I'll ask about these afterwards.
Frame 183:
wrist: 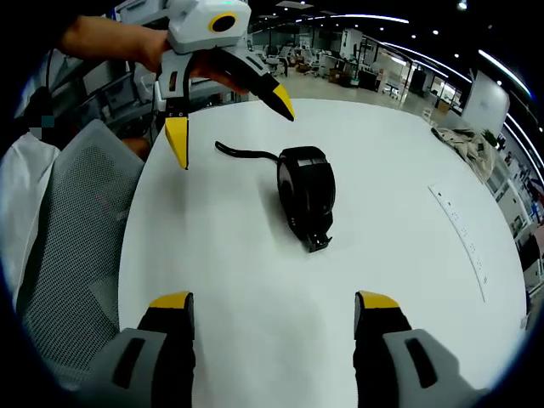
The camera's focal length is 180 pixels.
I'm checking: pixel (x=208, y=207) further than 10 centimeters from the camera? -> yes
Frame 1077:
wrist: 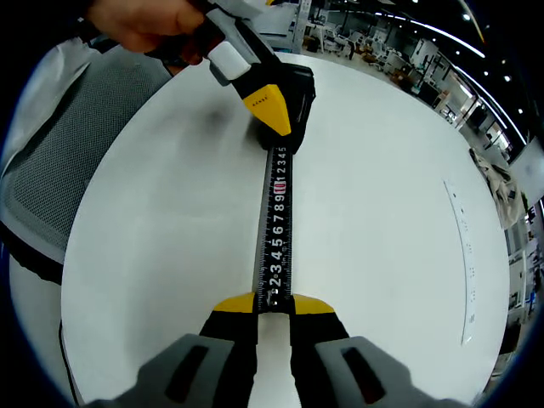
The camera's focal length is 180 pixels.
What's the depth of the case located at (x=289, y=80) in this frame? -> It's roughly 13.1 centimeters from the lens.
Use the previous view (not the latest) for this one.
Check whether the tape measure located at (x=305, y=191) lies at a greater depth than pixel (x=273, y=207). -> no
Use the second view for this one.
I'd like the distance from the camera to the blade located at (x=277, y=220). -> Estimated at 13.8 centimeters.
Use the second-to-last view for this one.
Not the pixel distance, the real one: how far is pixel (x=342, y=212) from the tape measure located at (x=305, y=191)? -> Estimated: 9.9 centimeters.
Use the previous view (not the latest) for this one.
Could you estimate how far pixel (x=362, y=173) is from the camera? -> About 29.0 centimeters from the camera.
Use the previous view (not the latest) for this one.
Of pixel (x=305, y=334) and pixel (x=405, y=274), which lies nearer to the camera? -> Should be pixel (x=305, y=334).
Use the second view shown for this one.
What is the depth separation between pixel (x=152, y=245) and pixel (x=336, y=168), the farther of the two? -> It's 5.9 centimeters farther away.
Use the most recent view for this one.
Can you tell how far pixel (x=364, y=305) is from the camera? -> Somewhere near 13.0 centimeters.
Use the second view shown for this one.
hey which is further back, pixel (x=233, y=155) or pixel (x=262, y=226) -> Pixel (x=233, y=155).
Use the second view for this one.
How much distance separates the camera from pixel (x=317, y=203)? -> I'd estimate 16.9 centimeters.
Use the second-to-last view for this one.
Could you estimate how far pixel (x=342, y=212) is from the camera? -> Somewhere near 23.7 centimeters.
